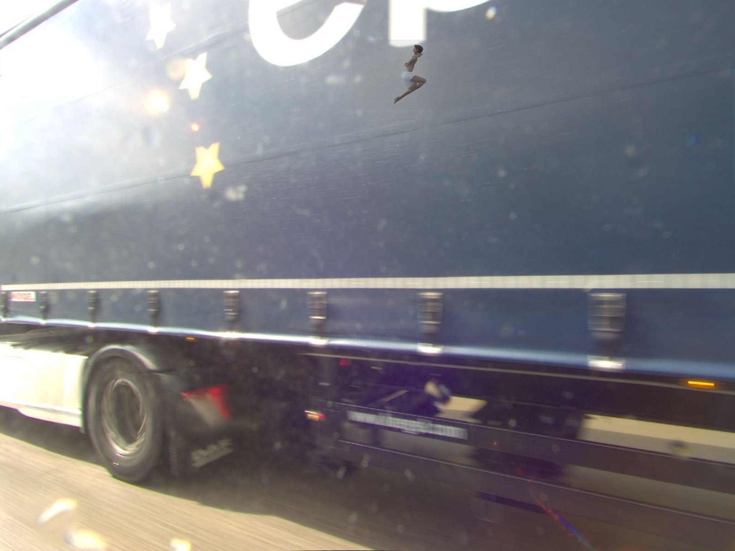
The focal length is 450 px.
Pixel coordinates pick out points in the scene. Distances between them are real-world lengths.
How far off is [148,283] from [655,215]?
306cm

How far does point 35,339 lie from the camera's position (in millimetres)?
4576

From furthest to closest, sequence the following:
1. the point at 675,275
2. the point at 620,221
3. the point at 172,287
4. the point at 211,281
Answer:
the point at 172,287
the point at 211,281
the point at 620,221
the point at 675,275

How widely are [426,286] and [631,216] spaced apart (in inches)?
32.8

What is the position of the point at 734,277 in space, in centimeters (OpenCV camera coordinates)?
(123, 1, 158)

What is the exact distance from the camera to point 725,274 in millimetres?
1614

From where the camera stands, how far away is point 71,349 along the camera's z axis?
154 inches

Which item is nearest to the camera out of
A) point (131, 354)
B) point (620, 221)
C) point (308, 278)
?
point (620, 221)

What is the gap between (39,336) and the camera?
4899 mm

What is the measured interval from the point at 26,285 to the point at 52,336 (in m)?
1.07

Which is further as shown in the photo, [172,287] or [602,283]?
[172,287]

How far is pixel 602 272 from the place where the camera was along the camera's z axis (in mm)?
1687

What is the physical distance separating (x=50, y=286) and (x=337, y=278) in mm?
3117

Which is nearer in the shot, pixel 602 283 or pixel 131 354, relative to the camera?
pixel 602 283

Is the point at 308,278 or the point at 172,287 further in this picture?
the point at 172,287

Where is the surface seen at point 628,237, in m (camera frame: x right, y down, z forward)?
(1.00, -0.14, 1.79)

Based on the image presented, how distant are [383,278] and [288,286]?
60 cm

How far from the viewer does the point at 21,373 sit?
4.13m

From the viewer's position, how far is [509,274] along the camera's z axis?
188 cm

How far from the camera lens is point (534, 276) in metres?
1.86

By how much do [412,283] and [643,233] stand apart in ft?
3.00

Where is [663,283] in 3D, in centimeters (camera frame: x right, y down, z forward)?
(106, 3, 168)

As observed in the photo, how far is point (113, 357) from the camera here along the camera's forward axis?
3589 millimetres
